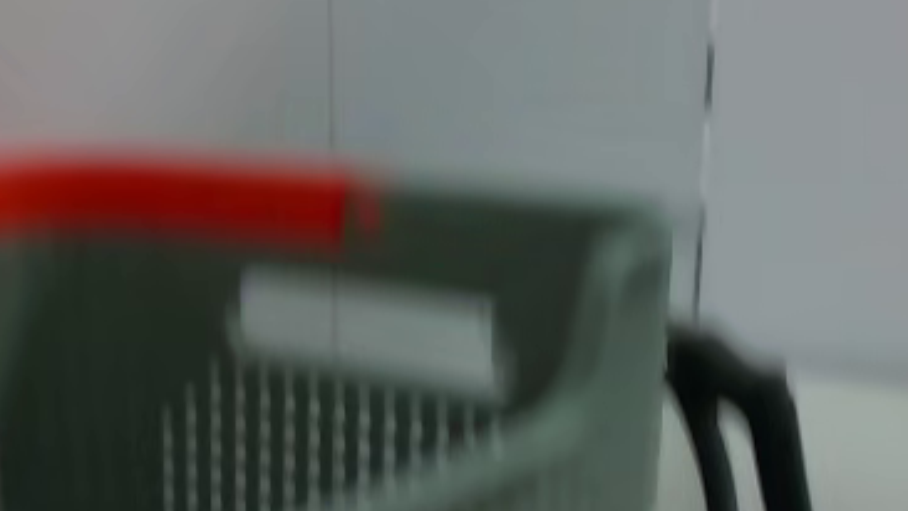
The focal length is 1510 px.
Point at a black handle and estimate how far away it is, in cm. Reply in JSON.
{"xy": [708, 375], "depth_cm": 55.3}
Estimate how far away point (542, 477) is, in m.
0.327
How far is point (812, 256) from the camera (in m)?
0.935
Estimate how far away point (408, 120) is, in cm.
69.8
